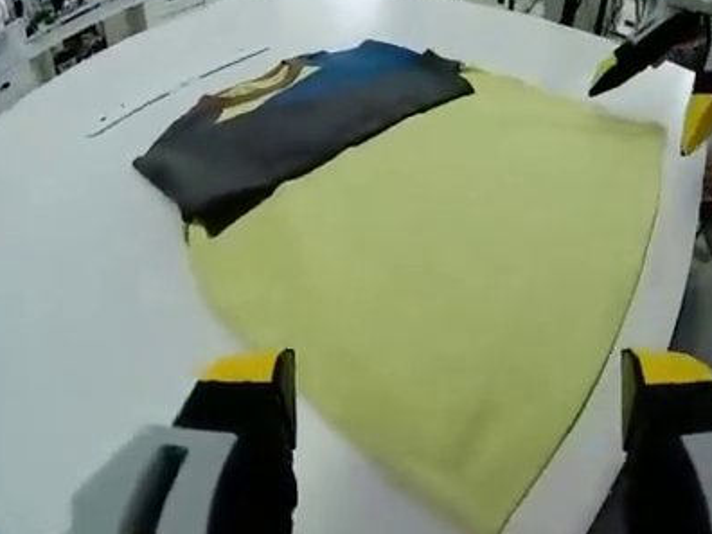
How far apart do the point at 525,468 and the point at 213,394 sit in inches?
5.08

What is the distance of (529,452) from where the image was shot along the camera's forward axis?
143mm

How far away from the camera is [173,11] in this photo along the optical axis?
5.706 ft

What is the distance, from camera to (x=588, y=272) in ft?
0.641

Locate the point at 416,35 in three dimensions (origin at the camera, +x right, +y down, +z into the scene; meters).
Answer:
(0.075, -0.338, 0.479)

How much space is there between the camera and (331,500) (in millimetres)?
145

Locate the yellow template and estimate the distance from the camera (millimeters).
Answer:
(437, 258), 216 millimeters

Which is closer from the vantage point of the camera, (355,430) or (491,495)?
(491,495)

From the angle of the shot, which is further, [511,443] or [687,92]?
[687,92]

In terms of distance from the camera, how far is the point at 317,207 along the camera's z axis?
25.3cm

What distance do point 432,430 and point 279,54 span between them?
0.496 m

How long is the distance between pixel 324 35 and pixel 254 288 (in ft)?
1.531

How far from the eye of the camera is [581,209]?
0.226 metres

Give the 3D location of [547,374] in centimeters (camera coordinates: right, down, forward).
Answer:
(8.9, 5.7, 16.4)

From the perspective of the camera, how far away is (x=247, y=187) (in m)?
0.261

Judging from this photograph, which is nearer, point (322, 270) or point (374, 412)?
point (374, 412)

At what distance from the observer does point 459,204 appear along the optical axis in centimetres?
24.2

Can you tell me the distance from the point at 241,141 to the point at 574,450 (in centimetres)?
32.2
